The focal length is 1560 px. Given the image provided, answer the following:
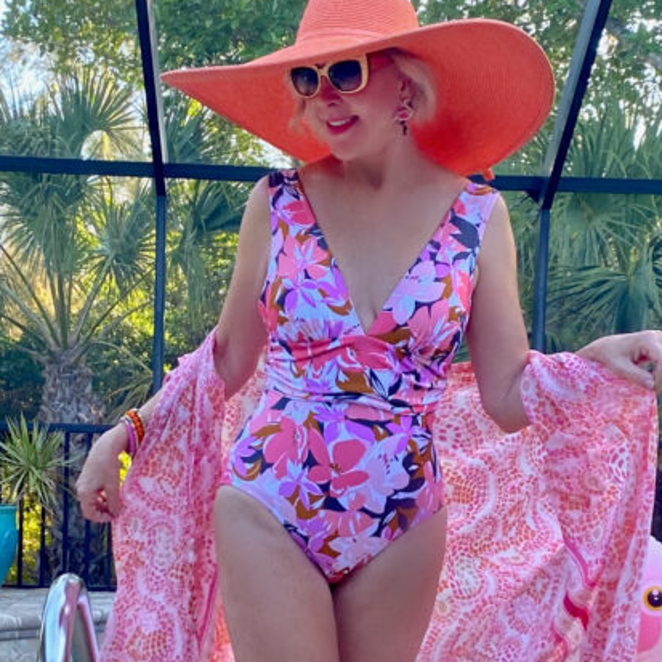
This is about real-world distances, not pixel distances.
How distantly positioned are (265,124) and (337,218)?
39 cm

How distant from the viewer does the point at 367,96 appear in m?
2.19

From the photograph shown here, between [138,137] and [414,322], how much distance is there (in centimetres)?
968

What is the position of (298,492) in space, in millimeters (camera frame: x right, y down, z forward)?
(-42, 213, 2045)

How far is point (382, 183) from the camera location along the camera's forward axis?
7.30ft

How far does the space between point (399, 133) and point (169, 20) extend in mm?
8238

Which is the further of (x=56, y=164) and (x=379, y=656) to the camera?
(x=56, y=164)

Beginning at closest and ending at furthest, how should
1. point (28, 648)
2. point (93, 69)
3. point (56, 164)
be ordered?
point (28, 648) → point (56, 164) → point (93, 69)

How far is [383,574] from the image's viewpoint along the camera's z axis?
2.06 meters

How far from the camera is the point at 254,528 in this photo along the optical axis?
2049mm

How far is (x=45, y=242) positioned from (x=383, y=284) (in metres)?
9.09

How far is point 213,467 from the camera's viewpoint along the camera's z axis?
97.1 inches

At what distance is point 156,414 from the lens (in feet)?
7.96

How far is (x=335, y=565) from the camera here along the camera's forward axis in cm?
205

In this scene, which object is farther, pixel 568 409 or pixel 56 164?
pixel 56 164

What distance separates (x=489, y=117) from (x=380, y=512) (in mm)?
642

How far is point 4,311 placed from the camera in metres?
11.7

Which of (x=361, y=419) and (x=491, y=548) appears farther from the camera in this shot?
(x=491, y=548)

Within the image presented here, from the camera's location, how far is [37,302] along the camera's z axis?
11.6 metres

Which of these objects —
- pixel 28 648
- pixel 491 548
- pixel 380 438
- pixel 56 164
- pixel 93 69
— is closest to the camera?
pixel 380 438

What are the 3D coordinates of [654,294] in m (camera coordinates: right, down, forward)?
(2.15, -0.24, 10.52)

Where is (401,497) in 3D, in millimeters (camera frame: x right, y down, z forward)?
(94, 222, 2075)

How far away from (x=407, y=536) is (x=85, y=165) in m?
5.99
